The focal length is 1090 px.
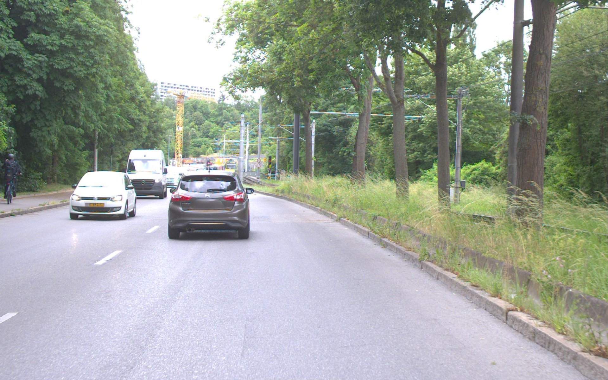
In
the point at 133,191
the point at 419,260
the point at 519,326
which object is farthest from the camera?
the point at 133,191

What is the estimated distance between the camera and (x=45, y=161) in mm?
56026

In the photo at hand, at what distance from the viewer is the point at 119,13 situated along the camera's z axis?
62.8 meters

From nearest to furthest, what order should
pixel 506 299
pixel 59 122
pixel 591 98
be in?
pixel 506 299 < pixel 59 122 < pixel 591 98

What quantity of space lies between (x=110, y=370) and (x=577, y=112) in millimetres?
50312

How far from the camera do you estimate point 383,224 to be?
25004 millimetres

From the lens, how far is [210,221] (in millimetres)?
22650

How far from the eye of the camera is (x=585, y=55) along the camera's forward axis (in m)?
48.9

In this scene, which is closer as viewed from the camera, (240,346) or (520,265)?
(240,346)

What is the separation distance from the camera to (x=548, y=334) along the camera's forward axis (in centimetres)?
946

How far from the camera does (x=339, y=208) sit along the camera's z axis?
36663 mm

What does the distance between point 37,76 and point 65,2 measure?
3.92m

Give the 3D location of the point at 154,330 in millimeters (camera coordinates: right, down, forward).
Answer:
(-1406, 1363, 10333)

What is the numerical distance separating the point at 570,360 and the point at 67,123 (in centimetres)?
4994

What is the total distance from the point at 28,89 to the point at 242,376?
42.3m

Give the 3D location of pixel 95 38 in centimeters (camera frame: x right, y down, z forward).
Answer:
(-956, -677, 5013)

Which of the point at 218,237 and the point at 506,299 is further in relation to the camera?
the point at 218,237

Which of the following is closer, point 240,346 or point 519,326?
point 240,346

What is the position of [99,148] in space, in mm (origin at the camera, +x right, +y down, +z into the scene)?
(-14484, -2643, 77697)

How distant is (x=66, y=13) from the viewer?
49823 millimetres

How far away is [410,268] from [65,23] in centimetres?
3649

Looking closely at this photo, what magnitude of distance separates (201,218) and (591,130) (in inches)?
1426

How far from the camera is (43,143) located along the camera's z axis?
173 ft
